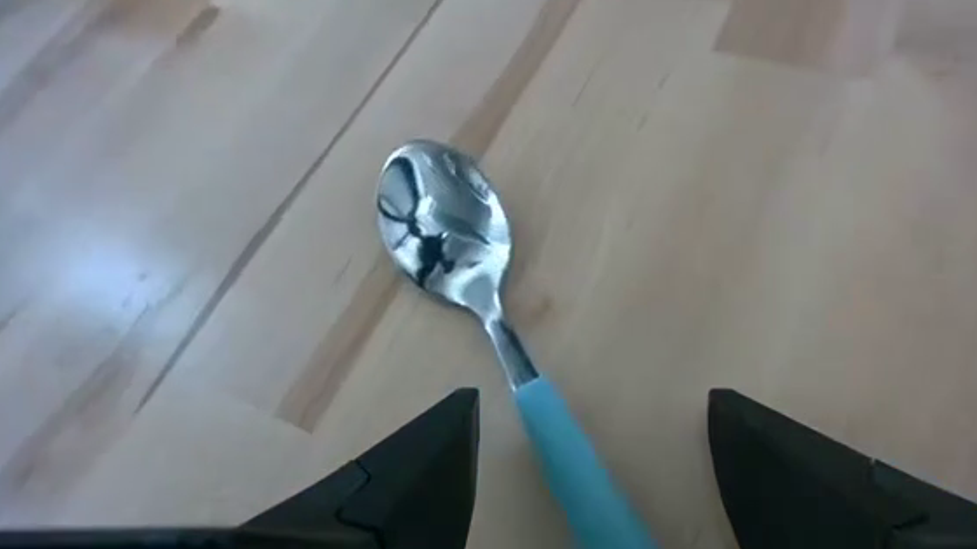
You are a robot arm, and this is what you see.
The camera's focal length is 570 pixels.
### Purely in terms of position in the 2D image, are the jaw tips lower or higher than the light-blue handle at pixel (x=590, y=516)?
higher

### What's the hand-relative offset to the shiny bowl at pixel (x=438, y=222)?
3.4 cm left, 3.1 cm up, 3.2 cm forward

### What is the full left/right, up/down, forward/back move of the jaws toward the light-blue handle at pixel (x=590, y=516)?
0.1 cm left, 1.6 cm down, 1.1 cm back

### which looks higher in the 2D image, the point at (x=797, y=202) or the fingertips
the point at (x=797, y=202)

